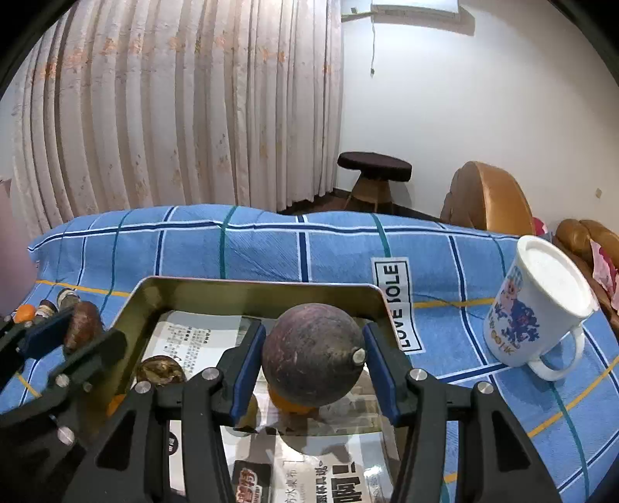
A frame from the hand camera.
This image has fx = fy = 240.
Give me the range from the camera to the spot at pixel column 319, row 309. 10.6 centimeters
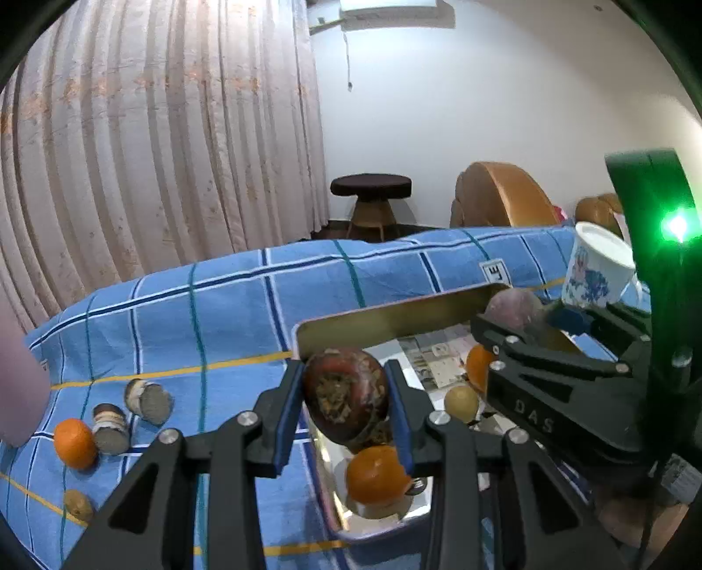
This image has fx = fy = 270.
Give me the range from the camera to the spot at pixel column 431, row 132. 186.9 centimeters
